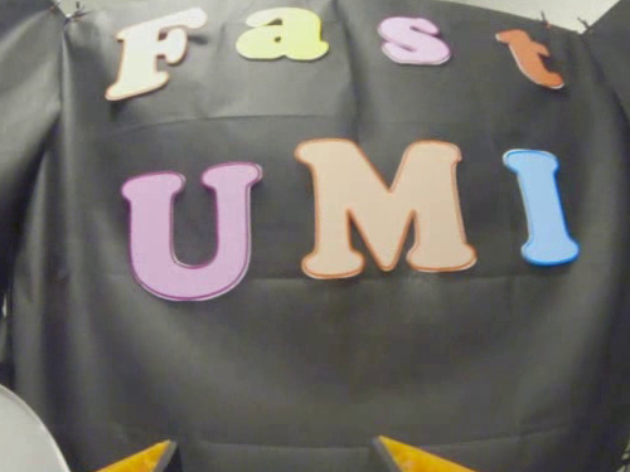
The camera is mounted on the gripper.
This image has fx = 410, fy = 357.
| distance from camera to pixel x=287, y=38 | 982 mm |
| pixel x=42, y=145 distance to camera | 841 mm |
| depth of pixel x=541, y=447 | 609 mm |
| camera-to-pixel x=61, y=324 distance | 679 mm |
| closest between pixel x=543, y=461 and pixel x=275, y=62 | Pixel x=543, y=461 |
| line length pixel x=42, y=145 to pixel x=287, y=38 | 724 mm |
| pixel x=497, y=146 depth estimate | 862 mm |
